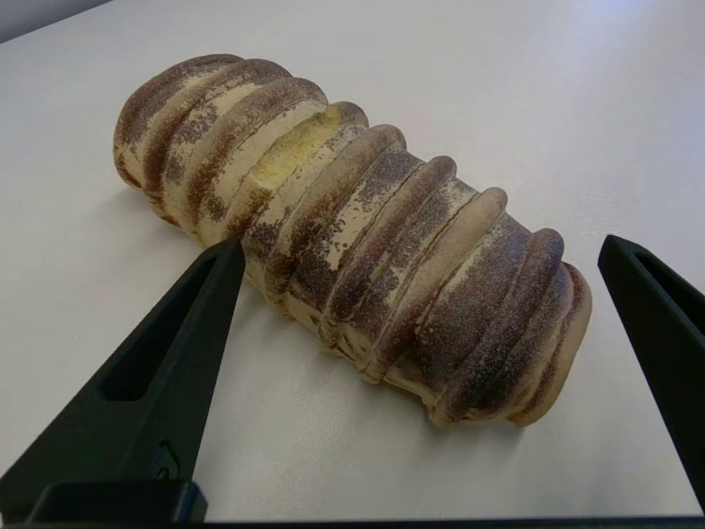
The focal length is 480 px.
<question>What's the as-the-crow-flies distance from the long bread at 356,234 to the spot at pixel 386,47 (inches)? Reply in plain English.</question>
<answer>Estimated: 6.1 inches.</answer>
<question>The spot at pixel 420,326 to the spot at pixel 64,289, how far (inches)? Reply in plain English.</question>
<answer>About 4.3 inches, straight-line.</answer>
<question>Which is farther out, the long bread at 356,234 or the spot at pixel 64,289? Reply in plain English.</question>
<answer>It's the spot at pixel 64,289.</answer>
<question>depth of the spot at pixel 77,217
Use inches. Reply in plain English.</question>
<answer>6.6 inches.</answer>
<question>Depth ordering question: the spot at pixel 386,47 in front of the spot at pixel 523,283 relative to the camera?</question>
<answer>No</answer>
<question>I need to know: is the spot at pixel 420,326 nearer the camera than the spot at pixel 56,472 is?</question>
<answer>No</answer>
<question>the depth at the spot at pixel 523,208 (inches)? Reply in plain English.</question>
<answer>Estimated at 7.4 inches.</answer>
